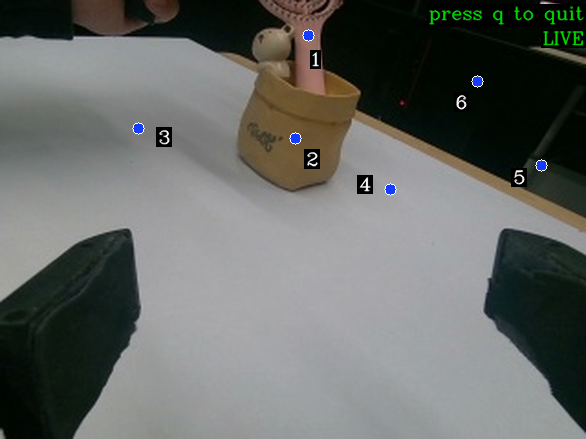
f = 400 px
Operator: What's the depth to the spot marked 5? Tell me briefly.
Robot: About 1526 mm.
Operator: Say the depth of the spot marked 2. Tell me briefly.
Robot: Around 281 mm.
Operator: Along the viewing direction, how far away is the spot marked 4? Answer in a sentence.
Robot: The depth is 348 mm.
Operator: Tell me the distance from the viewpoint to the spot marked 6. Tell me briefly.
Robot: About 1636 mm from the camera.
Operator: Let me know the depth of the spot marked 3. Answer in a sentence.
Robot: It's about 337 mm away.
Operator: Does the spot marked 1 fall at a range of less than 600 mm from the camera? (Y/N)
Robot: Y
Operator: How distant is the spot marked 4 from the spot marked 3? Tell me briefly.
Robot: 224 mm or so.
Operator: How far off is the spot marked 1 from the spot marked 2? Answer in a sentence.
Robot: My estimate is 81 mm.
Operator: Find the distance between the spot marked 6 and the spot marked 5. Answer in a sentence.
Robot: They're about 420 mm apart.
